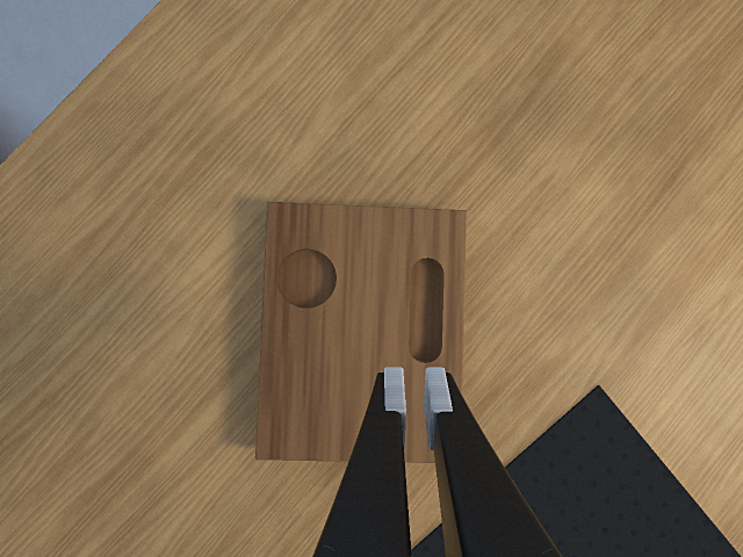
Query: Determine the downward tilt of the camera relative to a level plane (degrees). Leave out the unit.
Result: 86
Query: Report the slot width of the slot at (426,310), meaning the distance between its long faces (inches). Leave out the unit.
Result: 0.6
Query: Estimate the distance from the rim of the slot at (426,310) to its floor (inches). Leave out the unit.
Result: 0.3
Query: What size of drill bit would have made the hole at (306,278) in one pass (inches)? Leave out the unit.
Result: 1.1
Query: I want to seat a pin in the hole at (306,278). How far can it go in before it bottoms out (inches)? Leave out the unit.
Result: 0.2
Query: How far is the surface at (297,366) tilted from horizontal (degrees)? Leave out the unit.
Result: 0
